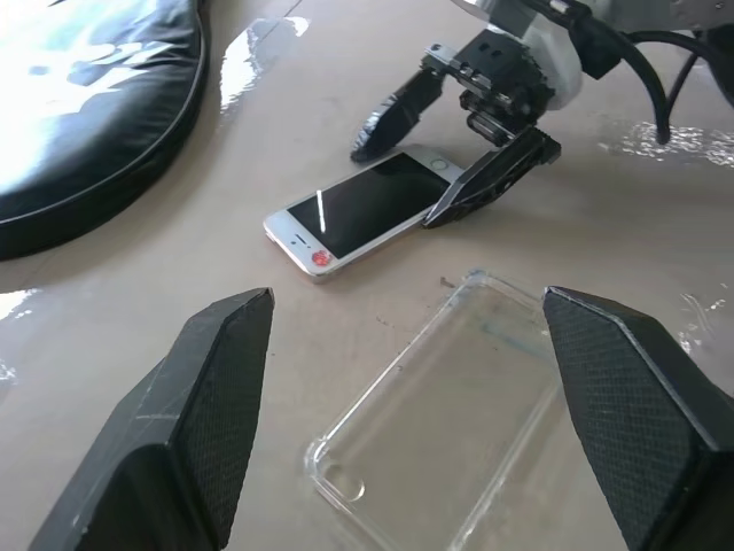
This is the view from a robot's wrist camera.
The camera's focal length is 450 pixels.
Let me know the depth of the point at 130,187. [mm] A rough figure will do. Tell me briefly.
I'd say 263 mm.

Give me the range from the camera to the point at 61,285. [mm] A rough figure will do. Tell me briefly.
Depth: 230 mm.

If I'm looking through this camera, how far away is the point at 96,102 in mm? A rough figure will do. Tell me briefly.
It's about 283 mm away.

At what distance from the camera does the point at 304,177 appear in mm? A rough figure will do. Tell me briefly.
Somewhere near 287 mm.

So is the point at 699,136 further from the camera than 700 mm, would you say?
no

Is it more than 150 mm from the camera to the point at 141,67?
yes

